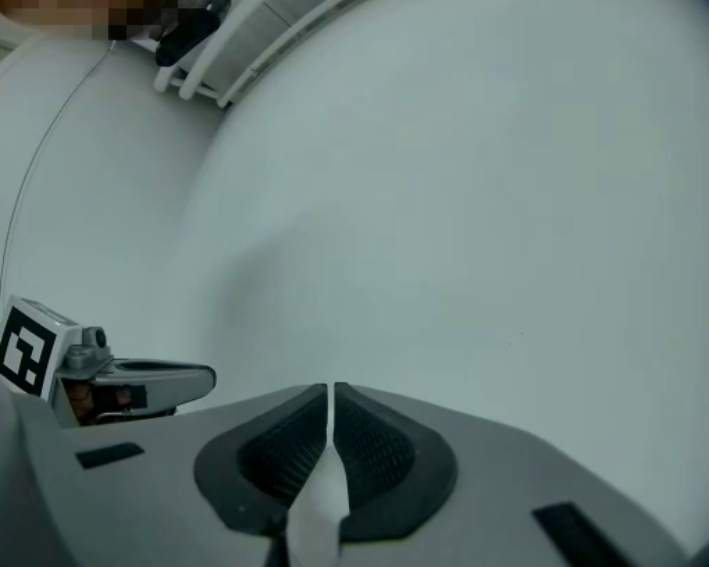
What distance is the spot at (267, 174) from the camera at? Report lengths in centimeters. 33.4
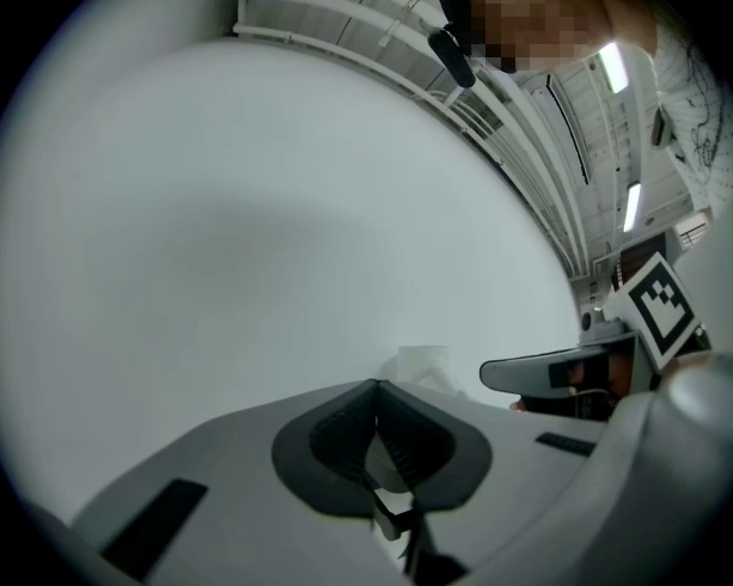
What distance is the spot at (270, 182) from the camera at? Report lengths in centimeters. 19.7
